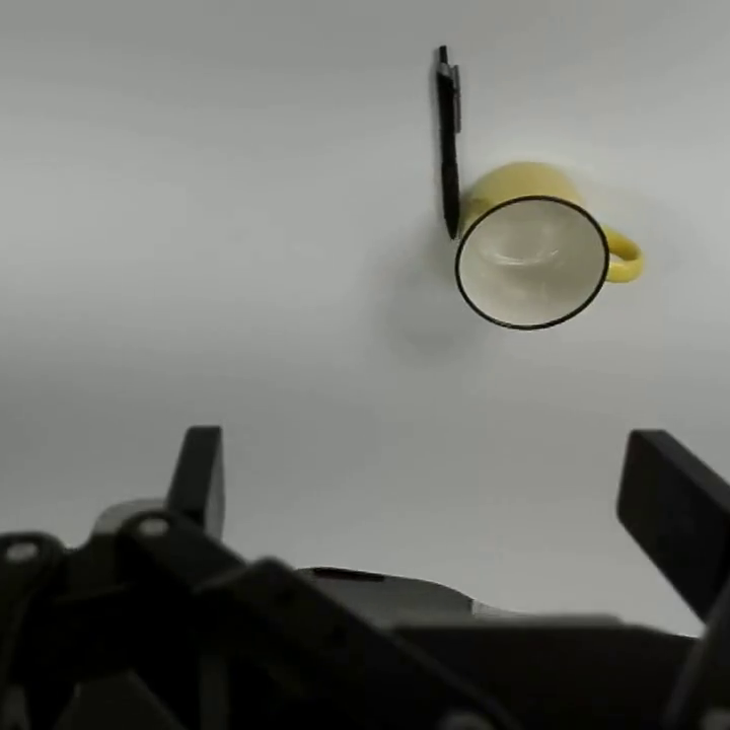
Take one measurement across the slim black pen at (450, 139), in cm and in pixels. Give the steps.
Real span ~ 13.8 cm
Edge pixels: (446, 46), (455, 237)
Span in the image = sqrt((455 - 446)**2 + (237 - 46)**2) = 191 px
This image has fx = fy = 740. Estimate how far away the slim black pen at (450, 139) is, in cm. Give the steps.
Depth = focal length * real span / span in the image = 740 * 13.8 / 191 = 53.5 cm
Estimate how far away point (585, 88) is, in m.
0.51
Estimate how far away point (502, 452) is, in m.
0.70
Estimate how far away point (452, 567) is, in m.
0.80
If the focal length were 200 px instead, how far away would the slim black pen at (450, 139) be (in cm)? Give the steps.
Depth = focal length * real span / span in the image = 200 * 13.8 / 191 = 14.5 cm
